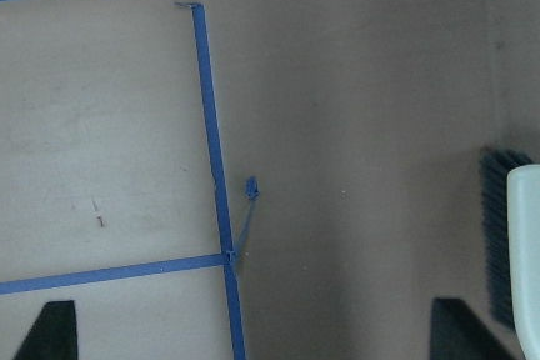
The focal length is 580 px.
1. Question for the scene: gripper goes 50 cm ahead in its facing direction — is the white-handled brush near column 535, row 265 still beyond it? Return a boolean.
False
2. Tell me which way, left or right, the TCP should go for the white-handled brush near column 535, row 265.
Right.
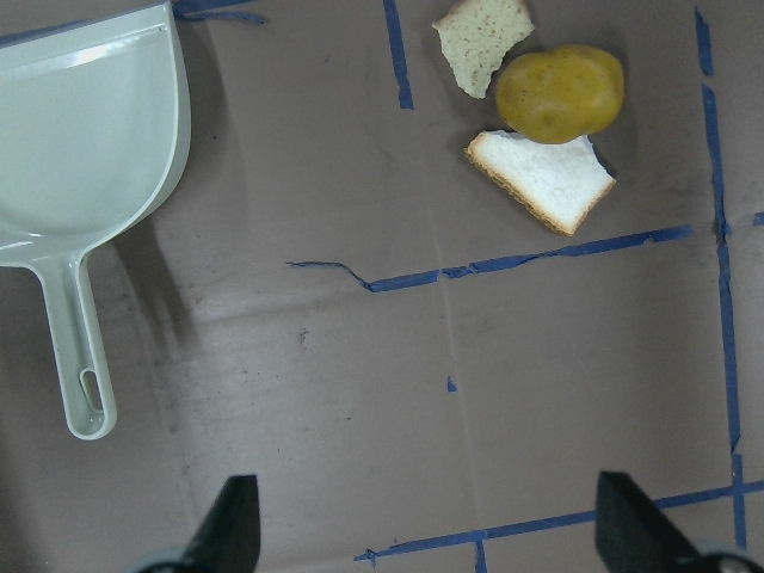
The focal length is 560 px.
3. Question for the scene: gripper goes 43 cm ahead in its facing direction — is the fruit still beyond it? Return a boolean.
False
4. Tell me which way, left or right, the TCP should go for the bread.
Right.
